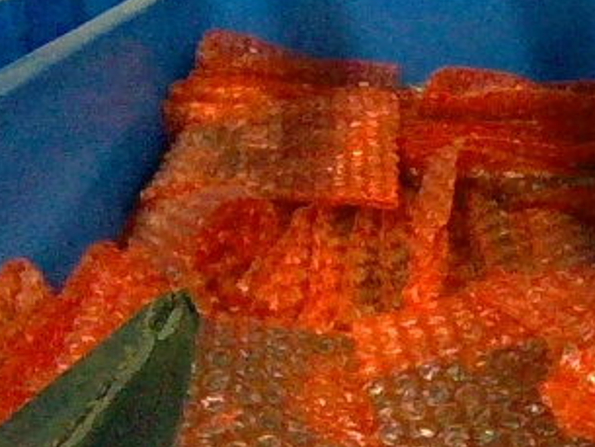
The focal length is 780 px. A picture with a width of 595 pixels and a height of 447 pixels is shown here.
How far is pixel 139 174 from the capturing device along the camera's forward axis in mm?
488

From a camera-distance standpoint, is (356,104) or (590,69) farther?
(590,69)

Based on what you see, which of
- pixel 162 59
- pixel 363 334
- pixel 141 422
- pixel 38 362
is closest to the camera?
pixel 141 422

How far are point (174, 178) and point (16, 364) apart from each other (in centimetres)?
19.0

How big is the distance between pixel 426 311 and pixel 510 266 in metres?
0.098

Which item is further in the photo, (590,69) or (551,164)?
(590,69)

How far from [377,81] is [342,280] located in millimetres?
209

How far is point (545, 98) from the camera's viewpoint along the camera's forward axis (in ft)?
1.538

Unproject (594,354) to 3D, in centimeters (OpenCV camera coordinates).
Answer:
(10.3, 4.6, 26.5)

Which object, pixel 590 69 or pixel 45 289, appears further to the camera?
pixel 590 69

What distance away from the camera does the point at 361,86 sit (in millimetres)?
531

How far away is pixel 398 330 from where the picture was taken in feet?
1.007

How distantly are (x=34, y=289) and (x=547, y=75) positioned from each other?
38.9 centimetres

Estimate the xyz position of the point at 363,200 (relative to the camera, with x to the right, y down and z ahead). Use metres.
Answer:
(0.035, -0.012, 0.413)

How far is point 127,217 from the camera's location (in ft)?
1.542

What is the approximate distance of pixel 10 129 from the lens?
0.360 metres

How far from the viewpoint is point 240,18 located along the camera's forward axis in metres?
0.573

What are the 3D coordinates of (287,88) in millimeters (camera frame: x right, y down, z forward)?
(-6, -89, 519)

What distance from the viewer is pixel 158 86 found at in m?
0.523

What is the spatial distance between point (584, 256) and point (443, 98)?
0.131 meters

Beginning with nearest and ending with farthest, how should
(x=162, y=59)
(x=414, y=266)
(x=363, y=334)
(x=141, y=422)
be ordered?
(x=141, y=422) → (x=363, y=334) → (x=414, y=266) → (x=162, y=59)

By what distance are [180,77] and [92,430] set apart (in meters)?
0.497

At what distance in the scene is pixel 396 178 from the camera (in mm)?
443
